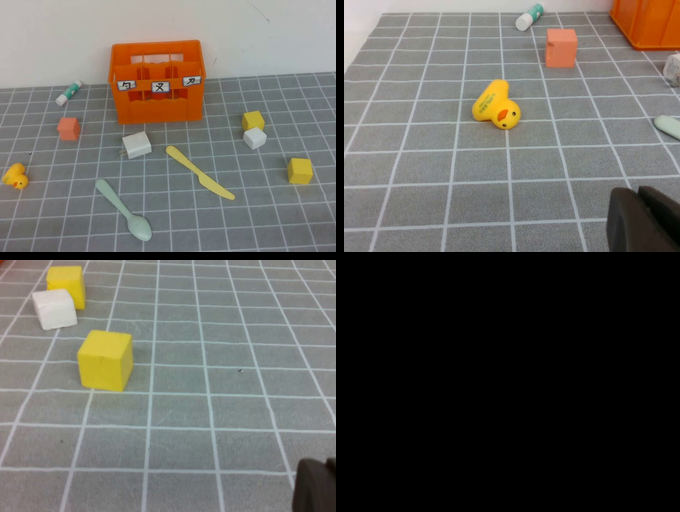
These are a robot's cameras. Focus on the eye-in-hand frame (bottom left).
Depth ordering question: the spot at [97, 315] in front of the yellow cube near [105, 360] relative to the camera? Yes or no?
No.
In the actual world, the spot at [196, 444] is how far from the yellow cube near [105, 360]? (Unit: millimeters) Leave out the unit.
96
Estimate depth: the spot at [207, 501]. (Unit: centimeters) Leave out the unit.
23.1
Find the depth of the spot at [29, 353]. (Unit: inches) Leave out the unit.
13.6
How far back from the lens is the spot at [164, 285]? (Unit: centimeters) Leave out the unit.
46.4
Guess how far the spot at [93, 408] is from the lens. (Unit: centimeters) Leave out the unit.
29.0
